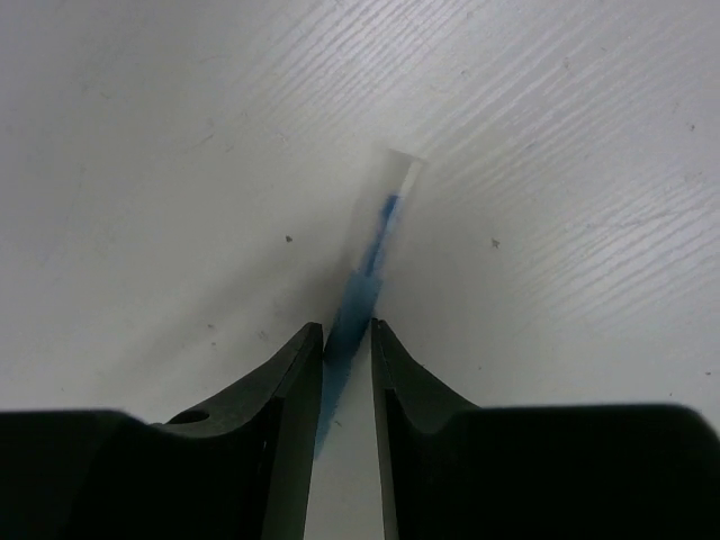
estimated depth of point x=176, y=196: 14.6 centimetres
point x=385, y=140 z distance from camera: 13.6 centimetres
viewer distance to point x=413, y=231: 14.4 centimetres
camera depth of point x=374, y=137: 13.6 centimetres
point x=59, y=191 depth from viewpoint: 14.8 centimetres
depth to point x=208, y=287: 15.5 centimetres
distance camera to point x=631, y=245: 14.0 centimetres
